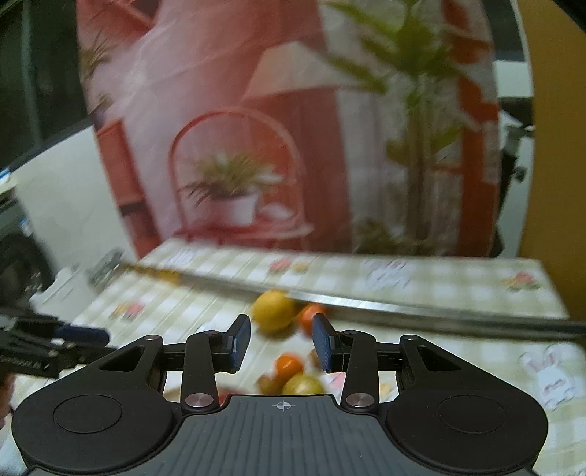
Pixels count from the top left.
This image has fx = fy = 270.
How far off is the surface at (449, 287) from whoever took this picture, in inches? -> Somewhere near 15.1 inches.
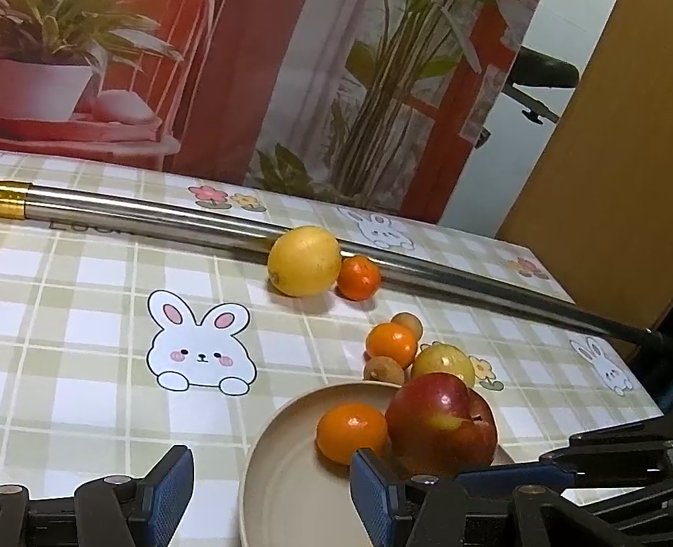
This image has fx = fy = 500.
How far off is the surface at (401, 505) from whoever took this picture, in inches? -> Somewhere near 3.7 inches.
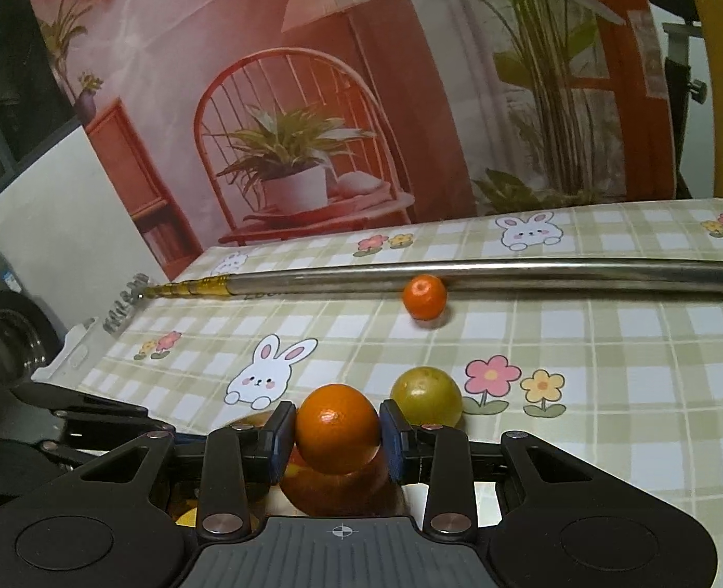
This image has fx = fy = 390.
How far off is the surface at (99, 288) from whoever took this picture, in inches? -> Somewhere near 52.0 inches.
